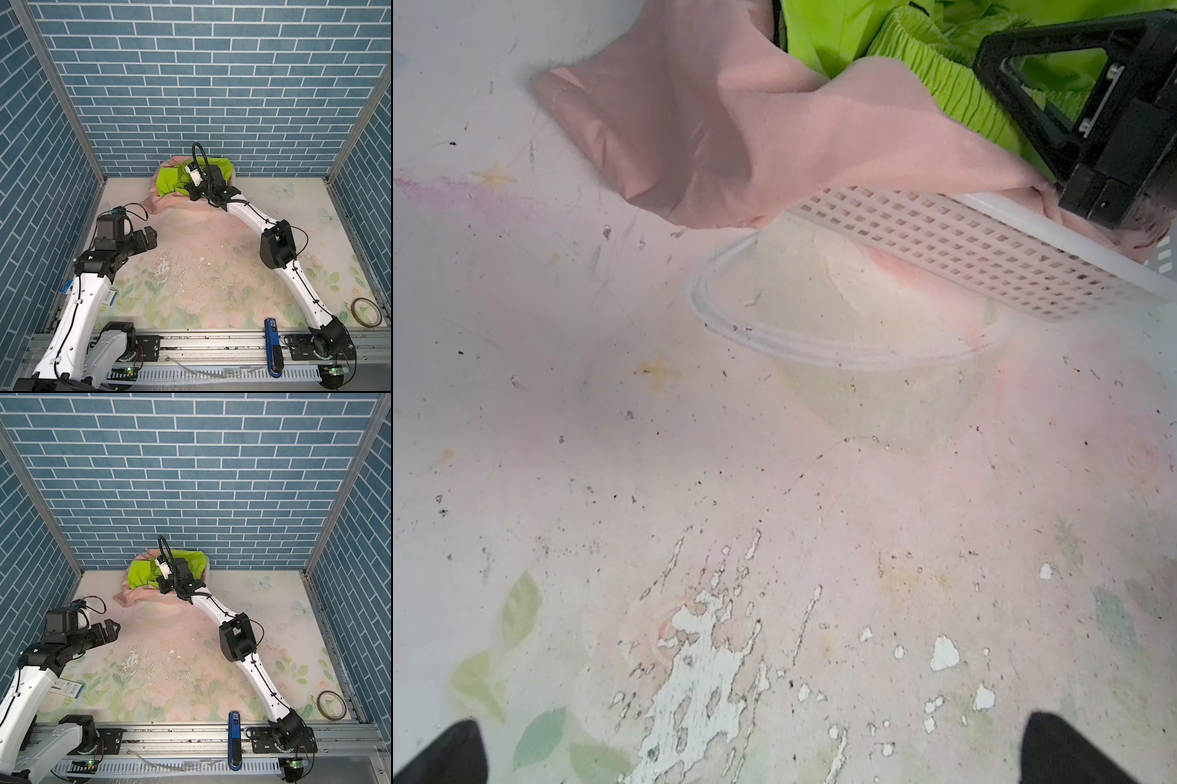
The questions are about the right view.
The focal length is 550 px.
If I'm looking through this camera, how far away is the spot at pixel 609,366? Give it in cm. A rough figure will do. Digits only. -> 30
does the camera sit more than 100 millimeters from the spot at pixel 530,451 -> yes
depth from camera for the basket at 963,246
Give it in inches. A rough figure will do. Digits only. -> 14
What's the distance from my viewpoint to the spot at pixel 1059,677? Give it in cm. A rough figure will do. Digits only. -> 36
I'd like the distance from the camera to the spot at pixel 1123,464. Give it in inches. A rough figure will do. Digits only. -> 17
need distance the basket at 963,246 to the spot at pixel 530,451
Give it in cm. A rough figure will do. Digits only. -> 29
